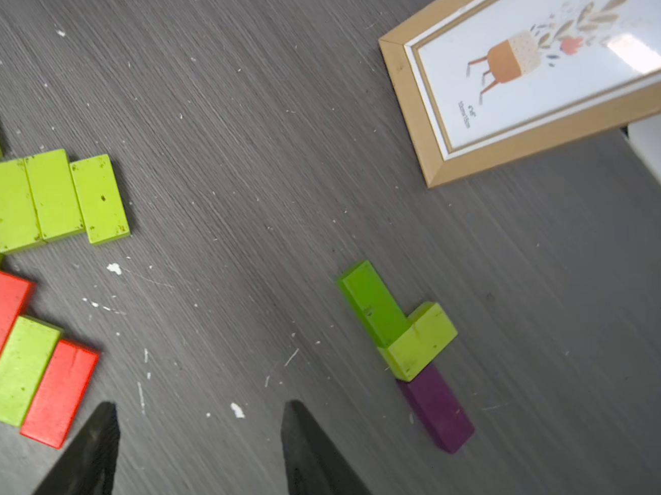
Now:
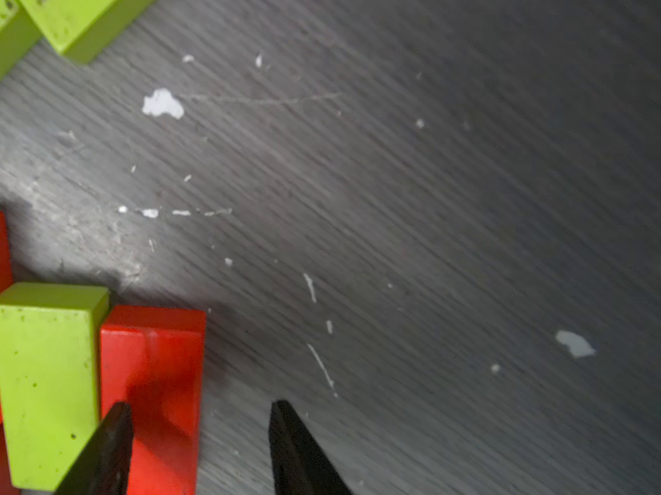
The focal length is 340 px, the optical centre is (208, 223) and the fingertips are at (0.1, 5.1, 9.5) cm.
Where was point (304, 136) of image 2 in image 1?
[158, 296]
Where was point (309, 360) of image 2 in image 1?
[136, 389]
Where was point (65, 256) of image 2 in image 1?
[52, 310]
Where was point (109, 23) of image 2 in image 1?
[108, 239]
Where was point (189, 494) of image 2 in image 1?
[61, 438]
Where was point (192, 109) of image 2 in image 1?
[124, 273]
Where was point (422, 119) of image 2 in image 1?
[196, 304]
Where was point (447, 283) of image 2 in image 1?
[196, 369]
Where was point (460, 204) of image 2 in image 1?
[204, 338]
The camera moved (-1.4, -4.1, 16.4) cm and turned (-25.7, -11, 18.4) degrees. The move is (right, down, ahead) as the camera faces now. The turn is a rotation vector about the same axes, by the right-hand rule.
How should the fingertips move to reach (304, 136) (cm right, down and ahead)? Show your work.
Match in image 1: (158, 296)
Lens distortion: small
With the camera's turn undone = (158, 296) rotated by (25.7, 11, -18.4) degrees = (224, 145)
Shift in x = 224 - 304 = -80 px
Pixels from centre = 224 - 208 = 16 px
Depth = (focal length * move right - pixels from centre * move ahead) / shift = (340 * (-1.4) - 16 * 16.4) / (-80) = (-476 - 262.4) / (-80) = -738.4 / (-80) = 9.2 cm
Right of the camera ≈ 2.6 cm
Down from the camera ≈ -2.2 cm
From the fingertips = (right, down, depth) - fingertips = (2.6, -2.2, 9.2) - (0.1, 5.1, 9.5) = (2.5, -7.3, -0.3) cm
Between the fingers? no
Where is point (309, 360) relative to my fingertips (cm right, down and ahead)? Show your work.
Match in image 1: (136, 389)
Lens distortion: small, but non-square pixels can throw off triangulation
Estimated depth ≈ 10.3 cm
Right of the camera ≈ 3.1 cm
Down from the camera ≈ 3.9 cm
From the fingertips = (right, down, depth) - fingertips = (3.1, 3.9, 10.3) - (0.1, 5.1, 9.5) = (3.0, -1.2, 0.8) cm
Between the fingers? maybe
